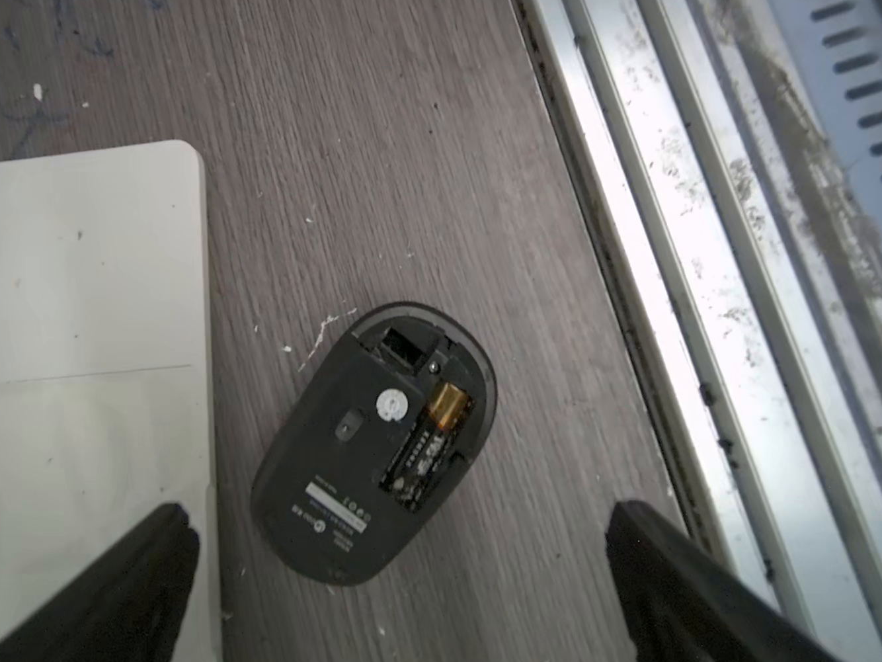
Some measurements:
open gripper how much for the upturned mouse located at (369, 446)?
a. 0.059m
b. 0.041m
a
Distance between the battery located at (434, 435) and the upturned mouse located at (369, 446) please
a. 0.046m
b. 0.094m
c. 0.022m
c
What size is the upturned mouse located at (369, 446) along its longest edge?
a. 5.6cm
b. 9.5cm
b
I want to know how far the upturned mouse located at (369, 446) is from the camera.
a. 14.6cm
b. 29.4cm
a
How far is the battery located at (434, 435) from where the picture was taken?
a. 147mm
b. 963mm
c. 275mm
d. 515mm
a
